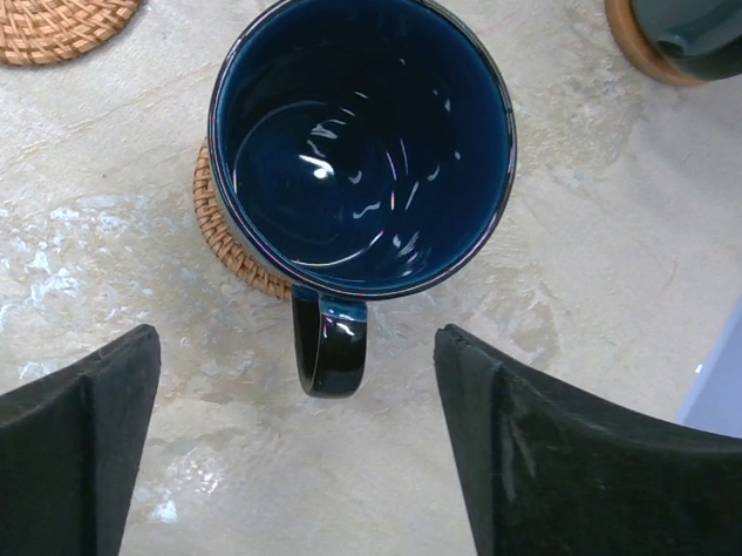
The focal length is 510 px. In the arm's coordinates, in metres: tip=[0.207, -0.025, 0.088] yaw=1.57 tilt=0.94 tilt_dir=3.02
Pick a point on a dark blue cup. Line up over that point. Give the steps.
Dark blue cup: at (360, 136)
Going straight down, the gripper lands at: (268, 322)
Offset right in the image ≈ 0.036 m
Offset up in the image ≈ 0.078 m
Image right, in the arm's axes = (cos(yaw), sin(yaw)) = (cos(1.57), sin(1.57)) = (0.001, 1.000)
Image up, in the arm's axes = (-sin(yaw), cos(yaw)) = (-1.000, 0.001)
Move = offset right * image right + offset up * image up = 0.036 * (0.001, 1.000) + 0.078 * (-1.000, 0.001) = (-0.078, 0.036) m
Target = tip + move = (0.207, -0.025) + (-0.078, 0.036) = (0.129, 0.011) m
Length of the move = sqrt((-0.078)^2 + 0.036^2) = 0.086 m
Lined up to begin with (within 0.02 m)? 0.086 >= 0.02, so no
